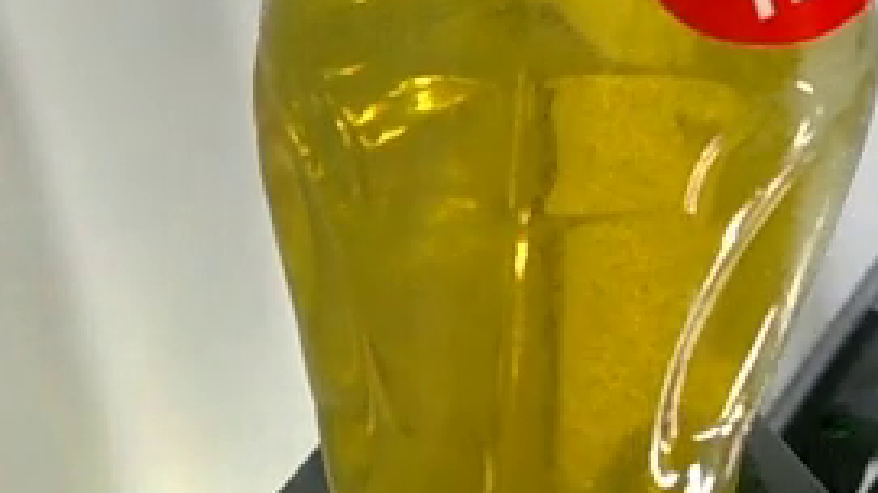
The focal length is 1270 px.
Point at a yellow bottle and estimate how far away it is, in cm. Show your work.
Pixel: (555, 261)
Endpoints: (280, 256), (814, 256)
Span in pixels = 814 - 280 = 534 px
Real span ≈ 4.0 cm
Distance from the camera = focal length · real span / span in pixels = 1270 · 4.0 / 534 = 9.5 cm
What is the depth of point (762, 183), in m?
0.090
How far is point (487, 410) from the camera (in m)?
0.088
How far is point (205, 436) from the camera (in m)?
0.249
